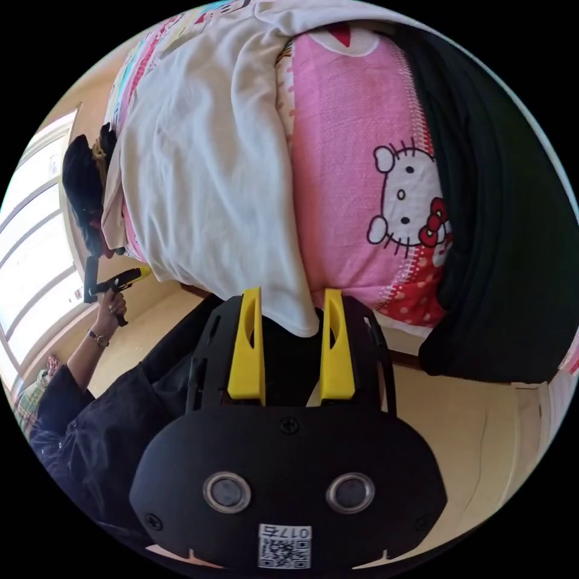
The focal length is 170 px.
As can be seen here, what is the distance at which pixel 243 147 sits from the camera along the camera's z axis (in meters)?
0.113

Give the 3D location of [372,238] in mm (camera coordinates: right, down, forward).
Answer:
(60, -40, 107)

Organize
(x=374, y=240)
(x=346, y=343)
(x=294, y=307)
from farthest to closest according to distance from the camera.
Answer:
1. (x=294, y=307)
2. (x=374, y=240)
3. (x=346, y=343)

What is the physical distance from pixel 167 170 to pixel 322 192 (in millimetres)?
227

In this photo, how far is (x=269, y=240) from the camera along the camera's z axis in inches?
5.47

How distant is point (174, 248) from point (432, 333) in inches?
13.14

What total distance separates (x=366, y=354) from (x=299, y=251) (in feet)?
0.309

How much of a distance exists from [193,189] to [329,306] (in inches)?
8.07

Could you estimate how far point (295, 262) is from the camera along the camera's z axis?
13.6 centimetres

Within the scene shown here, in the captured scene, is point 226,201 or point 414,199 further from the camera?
point 226,201

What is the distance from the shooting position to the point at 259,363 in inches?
2.78

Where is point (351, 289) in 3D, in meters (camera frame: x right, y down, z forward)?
(0.052, -0.005, 0.132)

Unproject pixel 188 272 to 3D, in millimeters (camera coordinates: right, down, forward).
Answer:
(-154, -36, 238)

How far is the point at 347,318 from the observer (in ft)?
0.298

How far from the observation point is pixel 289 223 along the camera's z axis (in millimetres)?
124

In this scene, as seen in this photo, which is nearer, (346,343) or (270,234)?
(346,343)

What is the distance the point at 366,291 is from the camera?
4.98 inches

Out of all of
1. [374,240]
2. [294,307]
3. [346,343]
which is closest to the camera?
[346,343]

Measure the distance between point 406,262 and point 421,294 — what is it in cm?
3.2

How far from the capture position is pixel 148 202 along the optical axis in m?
0.212

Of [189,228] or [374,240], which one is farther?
[189,228]

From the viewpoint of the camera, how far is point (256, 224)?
0.141 m

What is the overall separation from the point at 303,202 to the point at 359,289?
0.081 m
